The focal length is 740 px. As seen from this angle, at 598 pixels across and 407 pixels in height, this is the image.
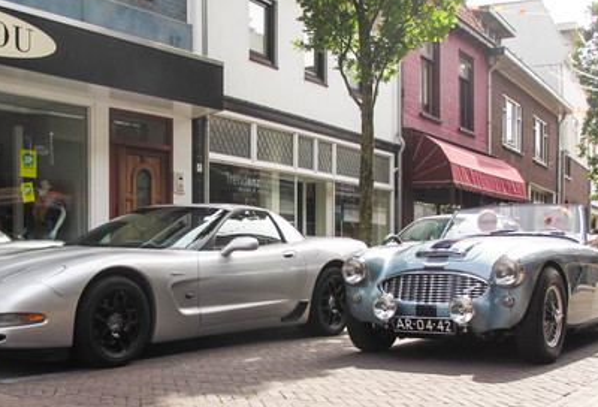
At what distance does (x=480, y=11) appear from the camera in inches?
1076

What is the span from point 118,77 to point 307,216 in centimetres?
733

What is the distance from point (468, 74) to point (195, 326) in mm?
20203

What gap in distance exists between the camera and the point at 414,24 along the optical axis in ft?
38.5

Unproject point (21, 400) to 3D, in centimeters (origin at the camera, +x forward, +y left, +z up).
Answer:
(461, 179, -127)

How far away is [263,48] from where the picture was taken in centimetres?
1492

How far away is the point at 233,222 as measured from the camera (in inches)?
288

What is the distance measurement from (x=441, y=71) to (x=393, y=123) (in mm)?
3675

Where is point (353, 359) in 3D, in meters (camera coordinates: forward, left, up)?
(6.50, -0.48, -1.38)

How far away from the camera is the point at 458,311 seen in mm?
5935

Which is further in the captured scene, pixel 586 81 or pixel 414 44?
pixel 586 81

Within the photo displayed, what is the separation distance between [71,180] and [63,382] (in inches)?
238

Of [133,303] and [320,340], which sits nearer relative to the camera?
[133,303]

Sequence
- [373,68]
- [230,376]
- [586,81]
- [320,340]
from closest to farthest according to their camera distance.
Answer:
[230,376] < [320,340] < [373,68] < [586,81]

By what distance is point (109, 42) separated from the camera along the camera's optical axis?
9.87 metres

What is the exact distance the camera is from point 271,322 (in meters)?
7.38

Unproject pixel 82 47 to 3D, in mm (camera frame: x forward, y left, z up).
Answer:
(9499, 2778, 2005)

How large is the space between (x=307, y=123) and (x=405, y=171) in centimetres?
517

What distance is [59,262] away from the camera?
18.8 feet

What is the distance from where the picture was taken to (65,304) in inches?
213

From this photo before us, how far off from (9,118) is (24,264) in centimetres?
488

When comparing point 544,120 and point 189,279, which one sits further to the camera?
point 544,120

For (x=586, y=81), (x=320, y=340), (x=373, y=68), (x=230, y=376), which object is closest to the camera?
(x=230, y=376)
